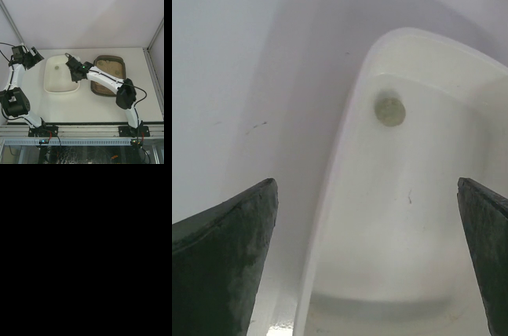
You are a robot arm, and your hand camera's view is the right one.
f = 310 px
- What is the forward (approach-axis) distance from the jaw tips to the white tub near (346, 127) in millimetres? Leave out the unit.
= 107
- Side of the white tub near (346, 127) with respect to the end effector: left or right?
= left
